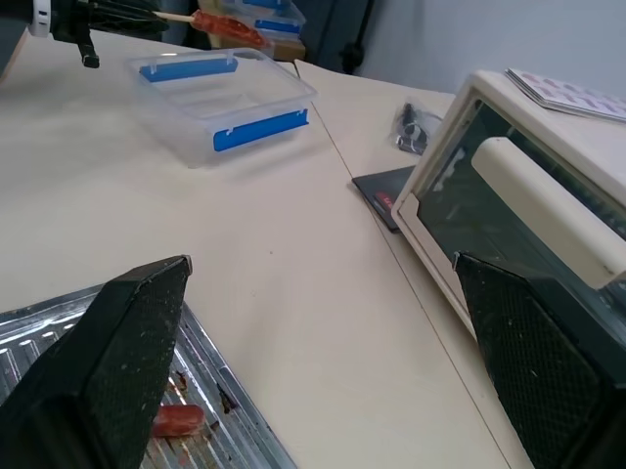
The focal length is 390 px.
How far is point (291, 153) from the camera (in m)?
0.508
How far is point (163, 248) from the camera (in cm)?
33.4
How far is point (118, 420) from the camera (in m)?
0.063
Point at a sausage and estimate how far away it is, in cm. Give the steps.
Position in the image: (174, 420)
Edges: (178, 405), (178, 436)
Size in pixels = 436 - 405 = 31 px
Physical size ≈ 1.8 cm
Distance from the camera = focal length × physical size / size in pixels = 390 × 1.8 / 31 = 22.6 cm
